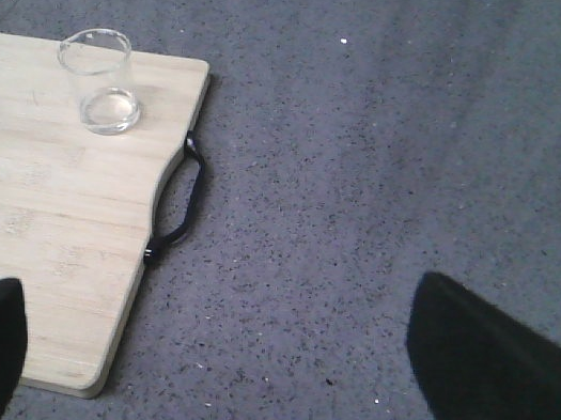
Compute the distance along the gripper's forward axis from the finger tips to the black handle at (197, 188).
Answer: Something like 23.5 centimeters.
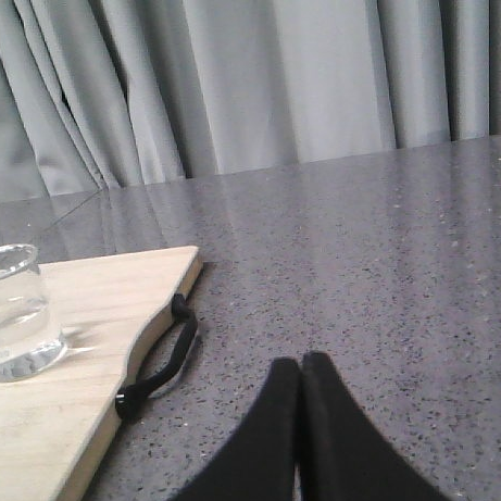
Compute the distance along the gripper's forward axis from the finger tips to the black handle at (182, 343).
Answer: Something like 17.0 centimeters.
